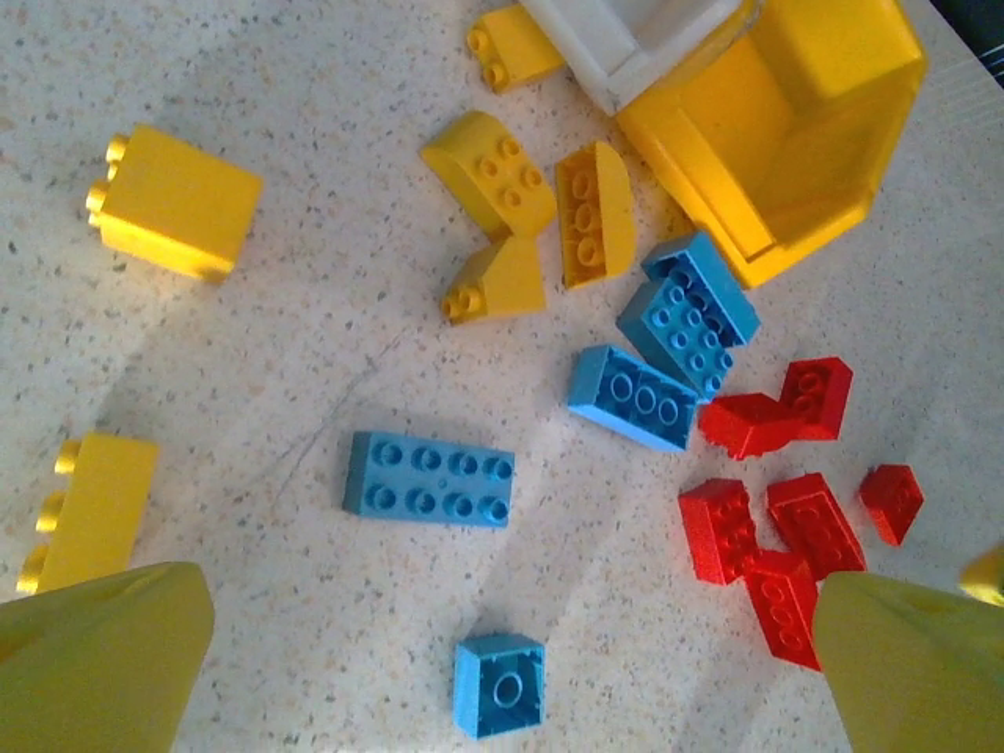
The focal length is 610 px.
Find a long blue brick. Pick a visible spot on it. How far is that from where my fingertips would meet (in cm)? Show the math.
Where the fingertips would meet: pixel (510, 600), depth ≈ 9.3 cm
Long blue brick: pixel (427, 479), depth ≈ 23.3 cm
Ahead = object depth - fingertip depth = 23.3 - 9.3 = 14.0 cm
Right of the fingertips ≈ -3.0 cm
Down from the fingertips ≈ 0.5 cm
Total distance = √(ahead² + right² + down²) = √(14.0² + (-3.0)² + 0.5²) = 14.3 cm
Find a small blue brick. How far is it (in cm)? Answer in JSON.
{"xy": [499, 684], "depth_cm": 24.1}
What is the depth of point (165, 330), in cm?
20.7
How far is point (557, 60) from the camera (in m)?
0.29
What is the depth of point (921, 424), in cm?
47.6
